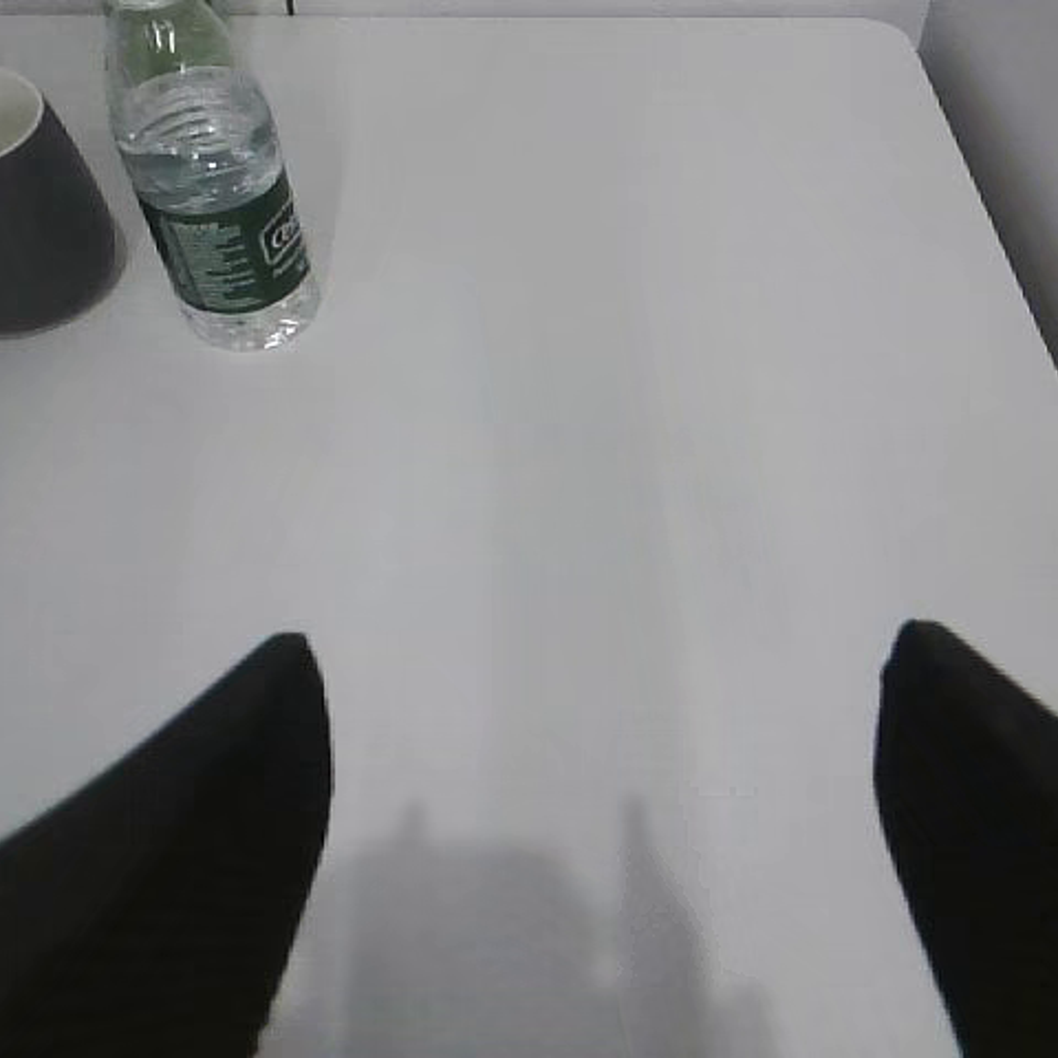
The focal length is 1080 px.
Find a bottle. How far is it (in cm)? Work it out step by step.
Position in the image: (192, 122)
Endpoints: (137, 191), (279, 143)
Span in pixels = sqrt((279 - 137)^2 + (191 - 143)^2) = 150 px
Real span ≈ 5.5 cm
Distance = focal length * real span / span in pixels = 1080 * 5.5 / 150 = 39.6 cm
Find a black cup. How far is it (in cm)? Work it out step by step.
Position in the image: (12, 221)
Endpoints: (13, 73), (13, 331)
Span in pixels = 331 - 73 = 258 px
Real span ≈ 10.3 cm
Distance = focal length * real span / span in pixels = 1080 * 10.3 / 258 = 43.1 cm
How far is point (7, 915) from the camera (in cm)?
7.0
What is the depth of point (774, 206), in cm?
55.1
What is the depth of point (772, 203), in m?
0.552
